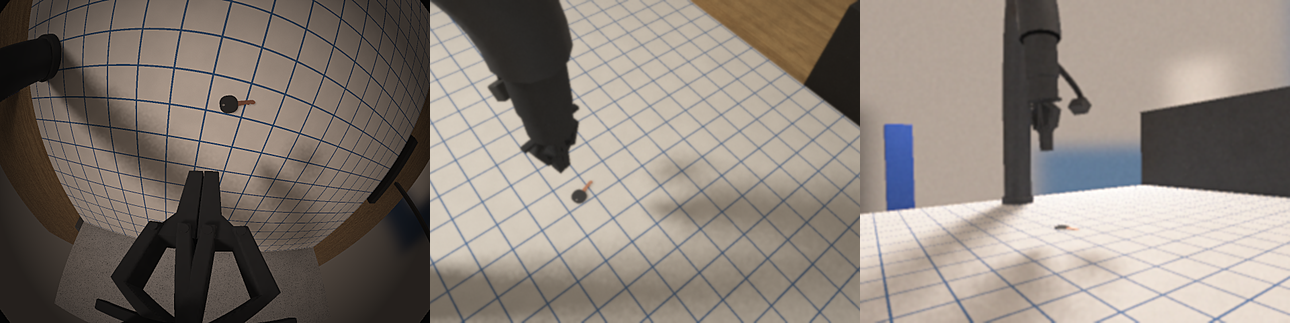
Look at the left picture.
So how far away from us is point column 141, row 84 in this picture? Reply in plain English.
From the lens, point column 141, row 84 is about 7.6 inches away.
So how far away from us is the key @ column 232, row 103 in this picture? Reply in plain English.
From the lens, the key @ column 232, row 103 is about 8.4 inches away.
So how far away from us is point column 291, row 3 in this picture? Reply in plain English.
From the lens, point column 291, row 3 is about 4.8 inches away.
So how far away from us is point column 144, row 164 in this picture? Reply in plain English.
From the lens, point column 144, row 164 is about 11.0 inches away.
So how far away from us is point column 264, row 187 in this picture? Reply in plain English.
From the lens, point column 264, row 187 is about 12.4 inches away.
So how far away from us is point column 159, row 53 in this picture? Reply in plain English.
From the lens, point column 159, row 53 is about 6.7 inches away.
